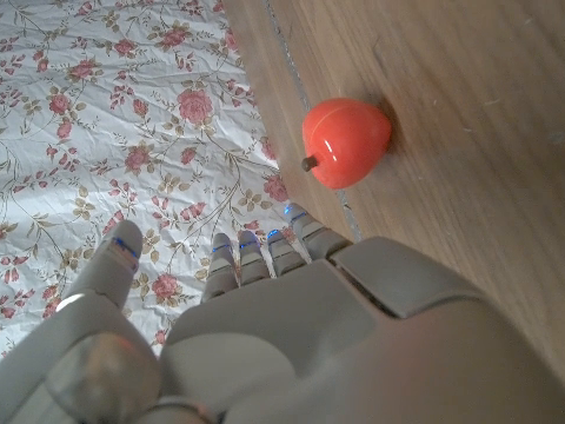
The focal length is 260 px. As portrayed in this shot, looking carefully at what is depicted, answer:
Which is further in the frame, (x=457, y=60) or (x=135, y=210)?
(x=135, y=210)

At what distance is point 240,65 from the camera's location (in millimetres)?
637

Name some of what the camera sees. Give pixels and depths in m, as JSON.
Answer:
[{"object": "ball", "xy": [346, 140], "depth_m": 0.176}]

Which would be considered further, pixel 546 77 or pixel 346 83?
pixel 346 83

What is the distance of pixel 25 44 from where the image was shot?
60.4 centimetres

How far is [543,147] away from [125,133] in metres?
0.667

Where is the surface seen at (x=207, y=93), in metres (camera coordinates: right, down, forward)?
(-0.179, -0.256, 0.608)

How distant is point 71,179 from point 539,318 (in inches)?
27.95

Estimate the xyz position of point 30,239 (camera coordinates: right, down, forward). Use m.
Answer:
(-0.532, 0.053, 0.483)

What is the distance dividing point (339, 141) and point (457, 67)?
0.062 m

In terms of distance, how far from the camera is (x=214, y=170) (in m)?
0.563

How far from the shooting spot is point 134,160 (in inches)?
21.80

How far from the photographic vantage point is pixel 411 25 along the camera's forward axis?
0.514 feet

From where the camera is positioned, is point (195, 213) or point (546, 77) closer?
point (546, 77)

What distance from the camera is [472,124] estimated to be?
0.142 metres

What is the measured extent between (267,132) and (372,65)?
400 millimetres

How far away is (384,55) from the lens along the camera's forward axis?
182 millimetres

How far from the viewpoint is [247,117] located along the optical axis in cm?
60.5
